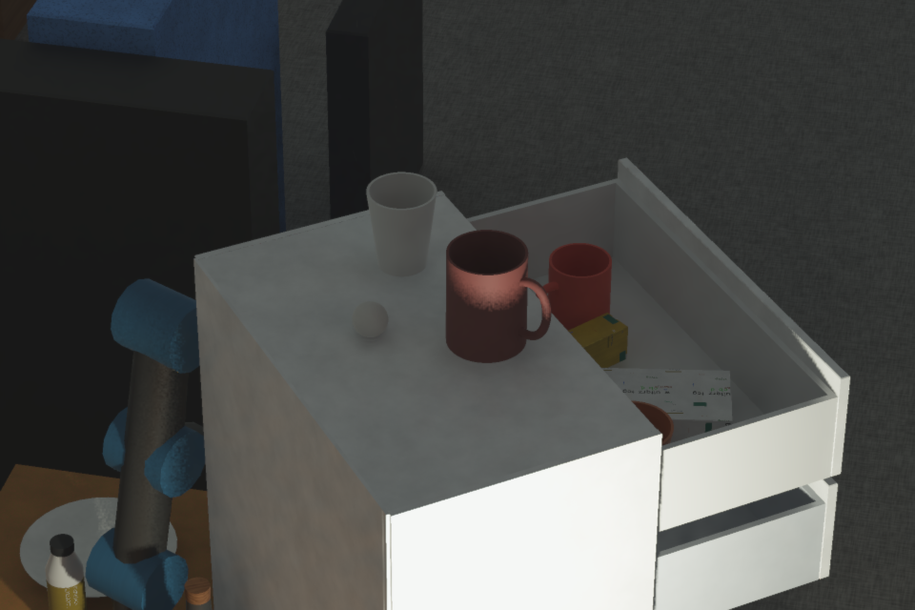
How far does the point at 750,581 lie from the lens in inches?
129.11

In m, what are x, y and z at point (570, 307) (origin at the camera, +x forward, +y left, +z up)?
(3.402, -0.131, -0.003)

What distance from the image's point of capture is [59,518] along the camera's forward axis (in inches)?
152.33

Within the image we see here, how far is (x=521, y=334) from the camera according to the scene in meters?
3.17

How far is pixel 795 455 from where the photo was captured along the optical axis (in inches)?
126.09

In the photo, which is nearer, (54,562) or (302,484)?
(302,484)

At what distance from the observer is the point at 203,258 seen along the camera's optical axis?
10.944 ft

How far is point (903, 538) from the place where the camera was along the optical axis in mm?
5179

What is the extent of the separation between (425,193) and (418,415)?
1.047 feet

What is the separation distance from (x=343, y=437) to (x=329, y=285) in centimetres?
28.1

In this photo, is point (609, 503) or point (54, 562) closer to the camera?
point (609, 503)

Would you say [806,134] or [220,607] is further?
[806,134]

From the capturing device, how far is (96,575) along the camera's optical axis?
3.58 meters

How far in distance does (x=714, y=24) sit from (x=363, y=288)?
3534mm

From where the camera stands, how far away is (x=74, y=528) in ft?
12.69

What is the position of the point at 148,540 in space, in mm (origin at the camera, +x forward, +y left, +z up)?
(3541, 374, -285)

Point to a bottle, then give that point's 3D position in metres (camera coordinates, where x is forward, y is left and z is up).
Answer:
(65, 576), at (3.646, 0.488, -0.337)

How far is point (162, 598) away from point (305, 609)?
13.57 inches
